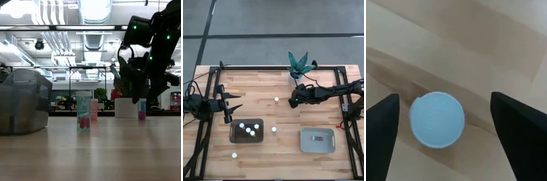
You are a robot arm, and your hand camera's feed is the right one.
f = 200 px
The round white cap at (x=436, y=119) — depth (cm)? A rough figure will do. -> 9 cm
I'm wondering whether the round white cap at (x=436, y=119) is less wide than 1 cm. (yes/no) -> No
